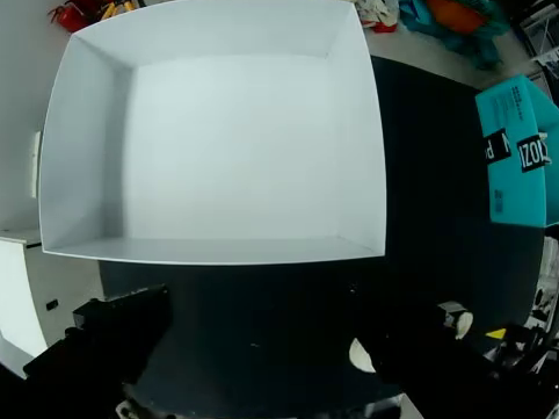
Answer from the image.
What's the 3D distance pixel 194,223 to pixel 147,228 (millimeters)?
75 millimeters.

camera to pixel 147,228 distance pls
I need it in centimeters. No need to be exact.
33 centimeters.

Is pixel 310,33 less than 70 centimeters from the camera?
Yes.

